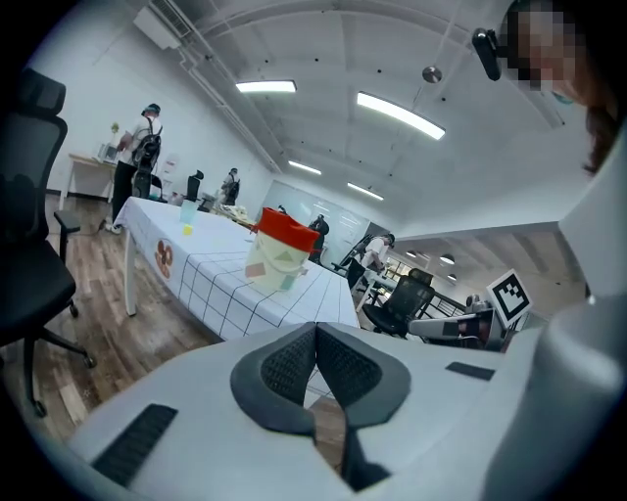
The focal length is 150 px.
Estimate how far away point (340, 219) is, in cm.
557.0
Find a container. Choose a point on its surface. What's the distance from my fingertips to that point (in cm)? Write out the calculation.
Where the fingertips would meet: at (324, 316), depth ≈ 11.0 cm
Container: at (281, 251), depth ≈ 39.6 cm
Ahead = object depth - fingertip depth = 39.6 - 11.0 = 28.6 cm
Right of the fingertips ≈ -9.7 cm
Down from the fingertips ≈ -4.5 cm
Total distance = sqrt(ahead^2 + right^2 + down^2) = sqrt(28.6^2 + (-9.7)^2 + (-4.5)^2) = 30.5 cm
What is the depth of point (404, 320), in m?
1.520
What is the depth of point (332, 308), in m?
0.472
